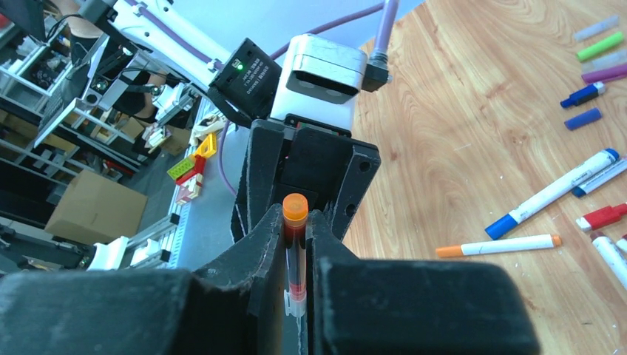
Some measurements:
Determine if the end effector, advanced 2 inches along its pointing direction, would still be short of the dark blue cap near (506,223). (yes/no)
yes
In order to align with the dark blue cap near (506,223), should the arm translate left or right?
right
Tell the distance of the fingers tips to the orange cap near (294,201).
about 0.025 meters
